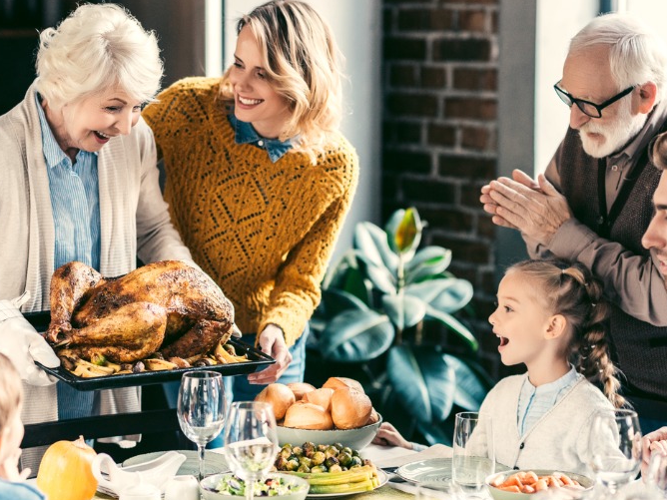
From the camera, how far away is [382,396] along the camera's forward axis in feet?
12.2

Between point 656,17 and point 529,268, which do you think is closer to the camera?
point 529,268

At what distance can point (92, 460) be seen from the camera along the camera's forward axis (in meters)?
1.90

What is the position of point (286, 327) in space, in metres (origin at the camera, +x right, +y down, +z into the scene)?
(-0.11, 0.17, 2.62)

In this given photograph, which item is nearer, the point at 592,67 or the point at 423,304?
the point at 592,67

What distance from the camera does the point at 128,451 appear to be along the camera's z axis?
2.76 metres

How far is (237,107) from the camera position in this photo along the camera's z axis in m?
2.63

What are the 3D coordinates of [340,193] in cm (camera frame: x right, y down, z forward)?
(2, -13, 276)

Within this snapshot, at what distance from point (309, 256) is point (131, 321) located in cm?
72

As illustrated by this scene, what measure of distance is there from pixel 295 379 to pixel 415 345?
3.05 ft

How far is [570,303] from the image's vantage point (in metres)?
2.33

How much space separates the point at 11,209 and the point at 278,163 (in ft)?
2.18

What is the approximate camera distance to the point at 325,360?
3.67 m

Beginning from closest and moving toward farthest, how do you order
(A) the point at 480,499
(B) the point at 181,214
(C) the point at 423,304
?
1. (A) the point at 480,499
2. (B) the point at 181,214
3. (C) the point at 423,304

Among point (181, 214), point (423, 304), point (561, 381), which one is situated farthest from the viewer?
point (423, 304)

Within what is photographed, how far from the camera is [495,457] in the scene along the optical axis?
86.7 inches

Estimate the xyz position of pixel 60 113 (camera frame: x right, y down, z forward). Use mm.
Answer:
(-553, -277, 2385)

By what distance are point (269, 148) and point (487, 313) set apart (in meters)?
1.44

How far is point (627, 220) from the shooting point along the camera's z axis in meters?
2.42

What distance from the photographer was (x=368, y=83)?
4.17 m

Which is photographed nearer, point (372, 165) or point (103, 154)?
point (103, 154)

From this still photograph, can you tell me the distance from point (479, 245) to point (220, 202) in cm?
142

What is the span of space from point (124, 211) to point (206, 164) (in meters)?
0.30
